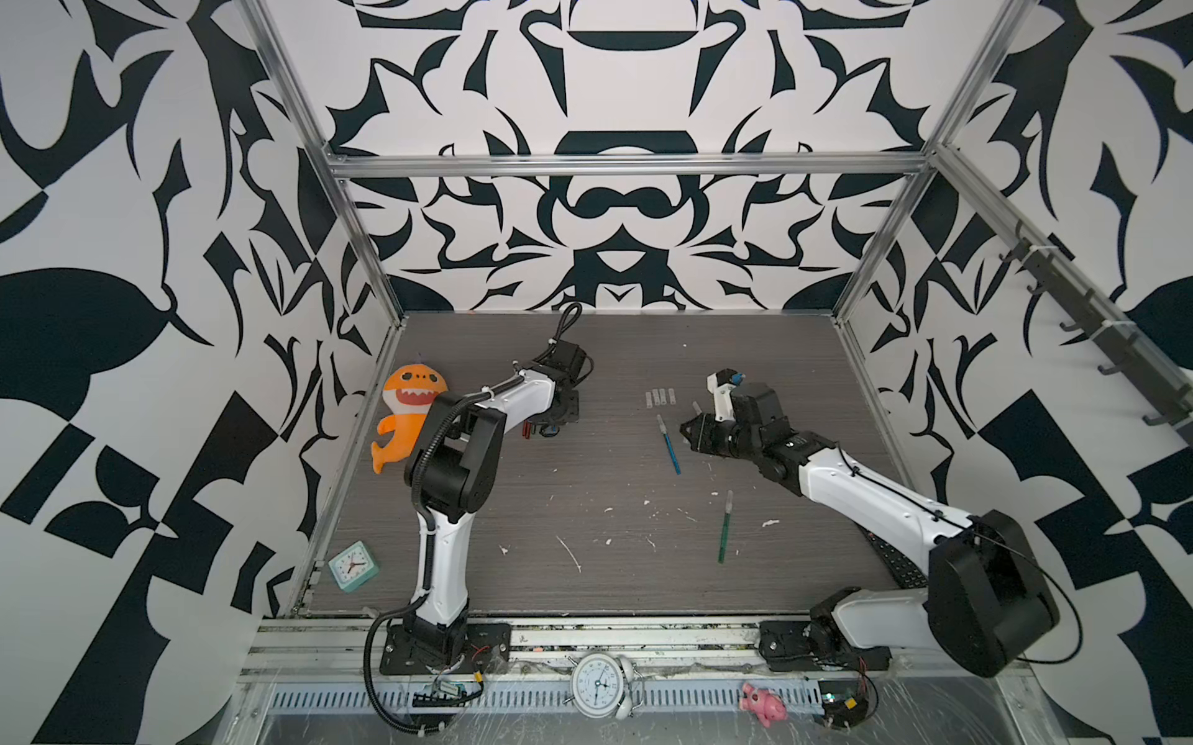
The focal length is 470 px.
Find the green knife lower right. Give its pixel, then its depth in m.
(729, 506), 0.897 m
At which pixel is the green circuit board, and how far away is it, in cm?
(843, 709), 71.4 cm
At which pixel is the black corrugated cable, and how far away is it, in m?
(418, 596), 0.634 m
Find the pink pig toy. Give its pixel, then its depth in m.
(763, 703), 0.689 m
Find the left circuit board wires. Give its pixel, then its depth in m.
(448, 694), 0.722 m
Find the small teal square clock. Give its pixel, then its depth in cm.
(354, 567), 81.4 cm
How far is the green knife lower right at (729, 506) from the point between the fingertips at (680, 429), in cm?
18.1
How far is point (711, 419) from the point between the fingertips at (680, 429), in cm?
10.7
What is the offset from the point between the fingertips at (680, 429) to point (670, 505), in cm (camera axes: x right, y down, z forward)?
-1.4, 15.2, 3.9
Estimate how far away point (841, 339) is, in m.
1.223
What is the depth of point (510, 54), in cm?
80.6
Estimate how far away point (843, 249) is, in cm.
113.7
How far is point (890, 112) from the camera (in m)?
0.883
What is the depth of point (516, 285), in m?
1.204
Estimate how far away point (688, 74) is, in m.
0.826
